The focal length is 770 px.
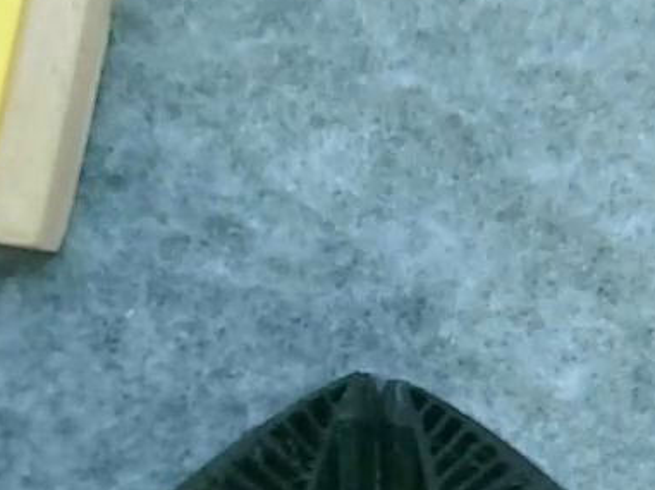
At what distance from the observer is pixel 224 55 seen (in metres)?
0.128

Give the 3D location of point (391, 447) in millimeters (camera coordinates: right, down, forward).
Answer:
(9, 29, 109)

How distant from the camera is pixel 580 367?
11.7 centimetres

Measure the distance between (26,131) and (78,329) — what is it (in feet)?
0.101

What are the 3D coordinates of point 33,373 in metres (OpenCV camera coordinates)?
(-0.045, 0.020, 0.126)

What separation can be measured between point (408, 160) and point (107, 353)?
0.182ft

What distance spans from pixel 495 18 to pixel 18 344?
0.091 meters

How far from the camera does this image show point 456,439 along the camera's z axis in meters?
0.101

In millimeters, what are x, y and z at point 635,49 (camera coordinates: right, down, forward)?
(49, -32, 120)

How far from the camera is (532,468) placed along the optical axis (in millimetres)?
96

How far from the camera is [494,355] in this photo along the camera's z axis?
118 mm

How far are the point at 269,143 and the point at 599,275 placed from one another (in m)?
0.056

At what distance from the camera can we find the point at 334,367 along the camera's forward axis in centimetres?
12.1

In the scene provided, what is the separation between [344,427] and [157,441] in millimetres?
34

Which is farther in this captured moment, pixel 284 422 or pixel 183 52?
pixel 183 52

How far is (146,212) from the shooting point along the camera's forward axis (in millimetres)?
127

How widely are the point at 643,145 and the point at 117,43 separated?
0.086 metres

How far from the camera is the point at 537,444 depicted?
0.117m

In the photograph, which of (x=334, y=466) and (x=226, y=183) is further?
(x=226, y=183)

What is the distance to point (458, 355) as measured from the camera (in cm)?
11.9
